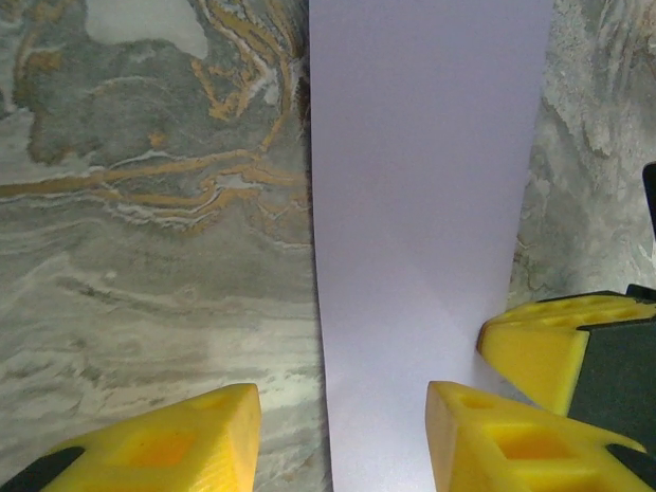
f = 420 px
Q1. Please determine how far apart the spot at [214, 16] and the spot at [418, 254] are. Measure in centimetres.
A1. Somewhere around 9.1 cm.

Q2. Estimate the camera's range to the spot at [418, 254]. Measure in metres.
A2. The camera is 0.139 m from the spot at [418, 254].

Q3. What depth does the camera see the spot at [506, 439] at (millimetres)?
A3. About 70 mm from the camera.

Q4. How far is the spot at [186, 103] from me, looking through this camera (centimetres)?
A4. 8.5 cm from the camera.

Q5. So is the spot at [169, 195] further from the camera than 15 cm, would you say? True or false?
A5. false

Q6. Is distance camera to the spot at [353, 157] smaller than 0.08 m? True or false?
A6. false

